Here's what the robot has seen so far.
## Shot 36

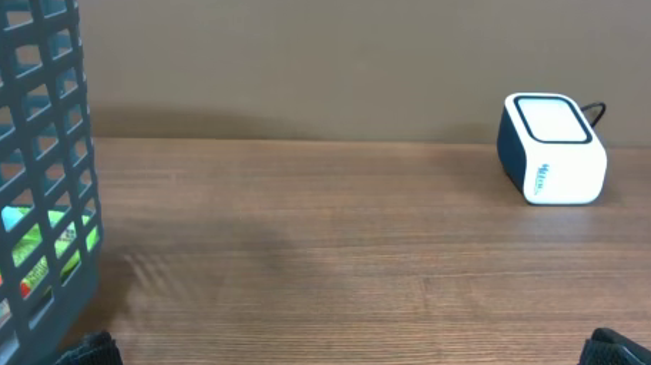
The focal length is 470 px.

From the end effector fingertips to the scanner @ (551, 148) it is 17.4 in.
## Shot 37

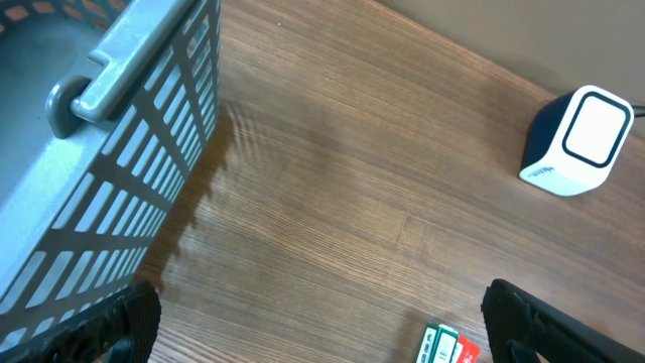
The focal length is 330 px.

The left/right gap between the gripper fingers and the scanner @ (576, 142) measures 12.5 in to the right.
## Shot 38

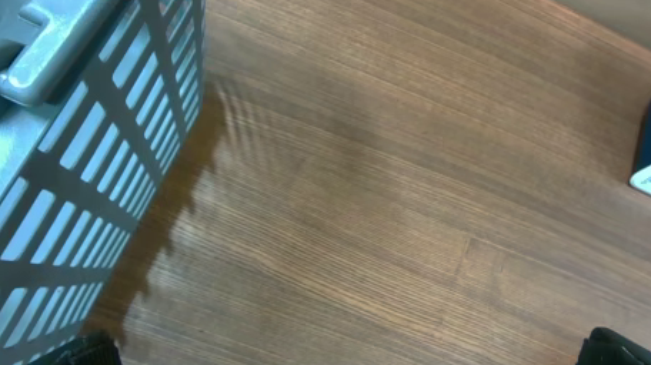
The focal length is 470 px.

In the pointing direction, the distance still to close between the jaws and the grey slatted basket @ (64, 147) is 2.8 in.
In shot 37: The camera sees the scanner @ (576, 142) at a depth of 15.8 in.
